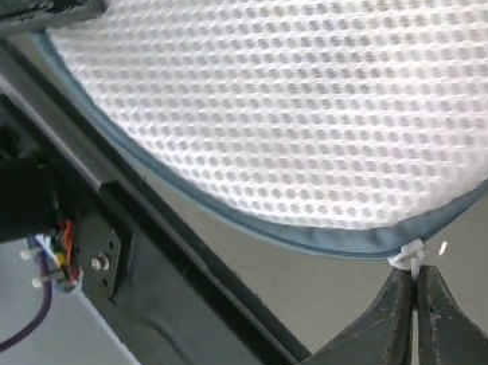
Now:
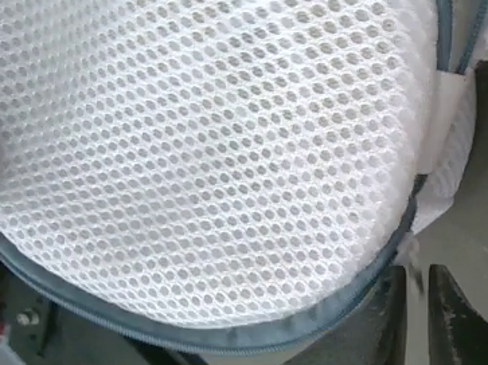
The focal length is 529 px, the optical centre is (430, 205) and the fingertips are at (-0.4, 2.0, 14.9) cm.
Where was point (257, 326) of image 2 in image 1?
[337, 231]
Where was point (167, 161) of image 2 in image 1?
[269, 43]
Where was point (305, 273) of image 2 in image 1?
[402, 186]
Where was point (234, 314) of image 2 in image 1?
[314, 214]
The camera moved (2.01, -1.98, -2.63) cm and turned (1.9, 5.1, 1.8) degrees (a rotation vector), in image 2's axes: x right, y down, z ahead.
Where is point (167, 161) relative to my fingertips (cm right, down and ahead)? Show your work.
In image 1: (269, 43)
Lens distortion: small
With the camera's turn undone = (269, 43) rotated by (-1.9, -5.1, -1.8) degrees = (213, 63)
Shift in y = 63 - 161 = -98 px
Pixels from centre = 63 - 205 = -142 px
Depth = (focal length · move down - pixels from centre · move ahead) / shift = (529 · (-1.98) - (-142) · (-2.63)) / (-98) = (-1047.42 - 373.46) / (-98) = -1420.88 / (-98) = 14.5 cm
Right of the camera = (x - centre x) · depth / focal length = (167 - 430) · 14.5 / 529 = -7.2 cm
Down from the camera = (y - centre y) · depth / focal length = (161 - 205) · 14.5 / 529 = -1.2 cm
From the fingertips = (right, down, depth) - fingertips = (-7.2, -1.2, 14.5) - (-0.4, 2.0, 14.9) = (-6.8, -3.2, -0.4) cm
Between the fingers? no
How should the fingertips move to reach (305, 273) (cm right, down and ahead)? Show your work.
In image 1: (402, 186)
Lens distortion: small
With the camera's turn undone = (402, 186) rotated by (-1.9, -5.1, -1.8) degrees = (354, 205)
Shift in y = 205 - 273 = -68 px
Pixels from centre = 205 - 205 = 0 px
Depth = (focal length · move down - pixels from centre · move ahead) / shift = (529 · (-1.98) - 0 · (-2.63)) / (-68) = (-1047.42 - 0) / (-68) = -1047.42 / (-68) = 15.4 cm
Right of the camera = (x - centre x) · depth / focal length = (305 - 430) · 15.4 / 529 = -3.6 cm
Down from the camera = (y - centre y) · depth / focal length = (273 - 205) · 15.4 / 529 = 2.0 cm
From the fingertips = (right, down, depth) - fingertips = (-3.6, 2.0, 15.4) - (-0.4, 2.0, 14.9) = (-3.2, 0.0, 0.5) cm
Between the fingers? maybe
